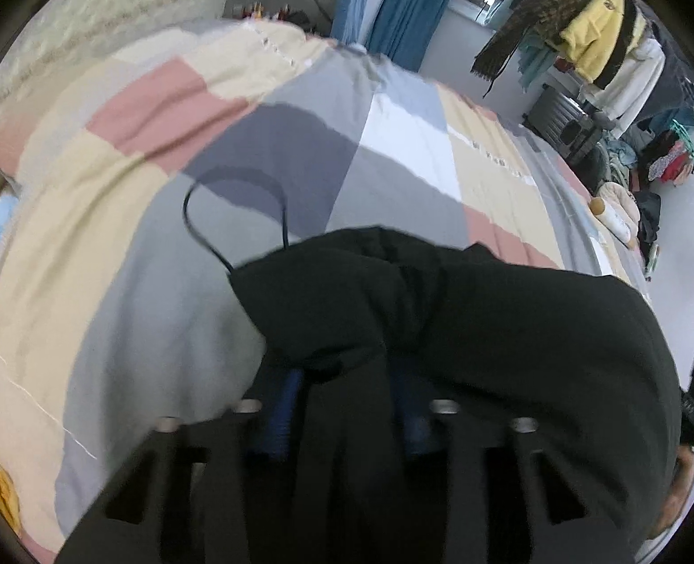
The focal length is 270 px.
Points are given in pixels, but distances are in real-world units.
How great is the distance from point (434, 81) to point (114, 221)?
0.763 metres

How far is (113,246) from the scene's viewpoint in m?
0.154

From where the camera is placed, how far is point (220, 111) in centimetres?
27.6

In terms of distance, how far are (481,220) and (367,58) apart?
527mm

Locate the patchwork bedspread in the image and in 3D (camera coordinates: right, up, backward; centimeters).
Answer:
(147,240), at (-15.1, 3.2, -16.6)

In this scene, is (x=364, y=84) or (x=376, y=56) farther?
(x=376, y=56)

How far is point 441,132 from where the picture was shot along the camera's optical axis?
1.385 feet

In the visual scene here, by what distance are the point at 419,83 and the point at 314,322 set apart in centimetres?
66.0

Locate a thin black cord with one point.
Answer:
(196, 231)

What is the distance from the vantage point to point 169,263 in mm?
166

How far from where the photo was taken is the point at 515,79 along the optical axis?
131.6 cm

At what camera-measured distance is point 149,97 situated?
0.212 m

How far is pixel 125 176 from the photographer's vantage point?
18.5 centimetres

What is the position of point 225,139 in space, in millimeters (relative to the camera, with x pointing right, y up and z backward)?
(-135, 160, -256)

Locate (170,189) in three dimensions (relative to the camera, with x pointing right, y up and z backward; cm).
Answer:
(-15.9, 8.4, -20.0)

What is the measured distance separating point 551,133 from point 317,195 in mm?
1971

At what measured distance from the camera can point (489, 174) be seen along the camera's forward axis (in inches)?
16.11

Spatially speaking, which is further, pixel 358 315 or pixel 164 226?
pixel 164 226

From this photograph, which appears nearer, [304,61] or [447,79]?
[304,61]

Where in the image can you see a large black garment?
(502, 329)
